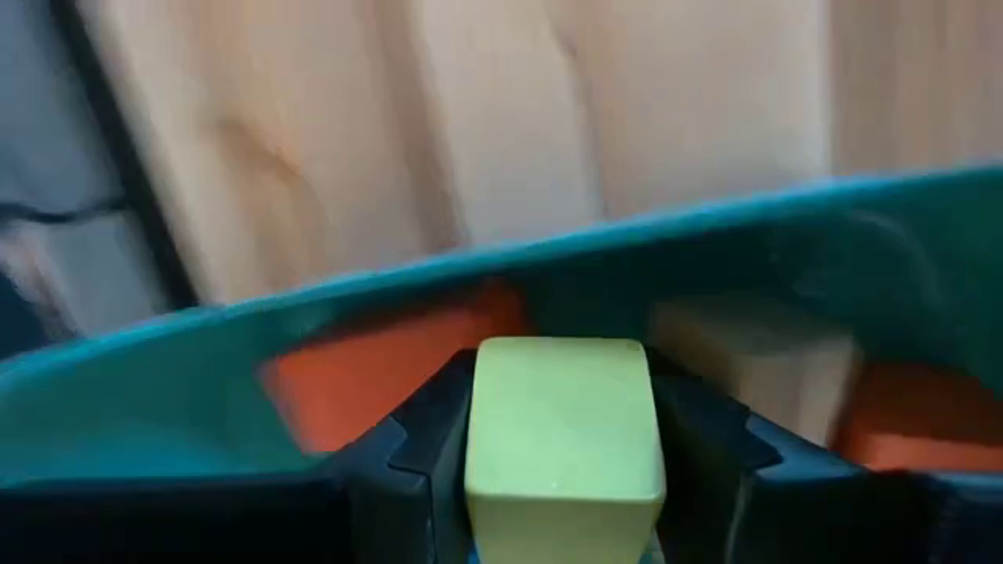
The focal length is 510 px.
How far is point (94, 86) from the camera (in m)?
0.151
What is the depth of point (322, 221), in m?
0.149
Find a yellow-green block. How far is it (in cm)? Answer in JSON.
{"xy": [566, 470], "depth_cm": 7.3}
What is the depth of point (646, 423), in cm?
7.8
